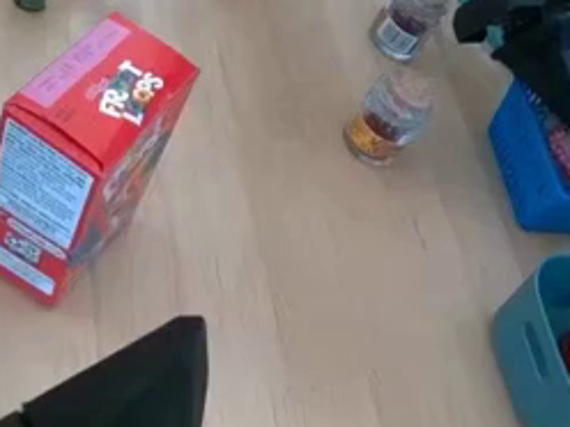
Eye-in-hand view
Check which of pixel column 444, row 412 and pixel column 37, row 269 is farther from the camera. pixel column 444, row 412
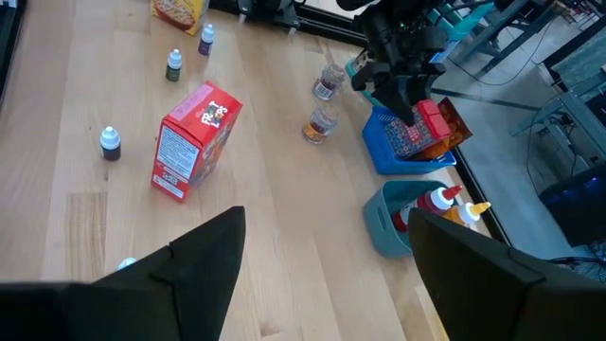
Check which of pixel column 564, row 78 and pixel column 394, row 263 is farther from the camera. pixel column 564, row 78
